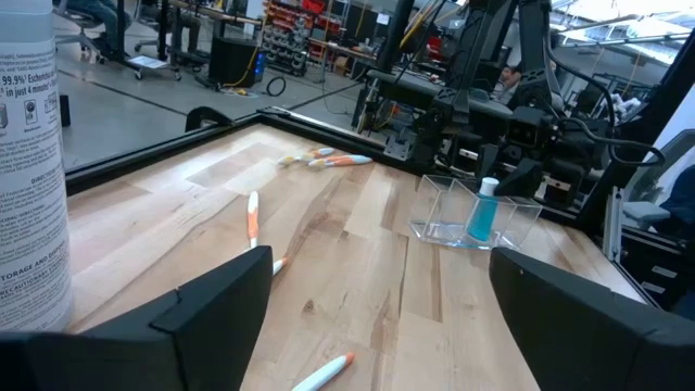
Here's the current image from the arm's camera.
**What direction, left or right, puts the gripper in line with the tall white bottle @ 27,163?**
left

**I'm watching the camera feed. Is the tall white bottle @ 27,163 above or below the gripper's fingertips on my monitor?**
above

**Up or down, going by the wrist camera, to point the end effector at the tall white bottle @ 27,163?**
up

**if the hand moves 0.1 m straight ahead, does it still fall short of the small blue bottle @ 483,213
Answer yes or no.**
yes

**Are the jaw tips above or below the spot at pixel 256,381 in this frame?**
above

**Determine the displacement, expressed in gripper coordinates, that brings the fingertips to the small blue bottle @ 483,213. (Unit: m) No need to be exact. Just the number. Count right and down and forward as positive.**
(0.16, 0.12, 0.32)

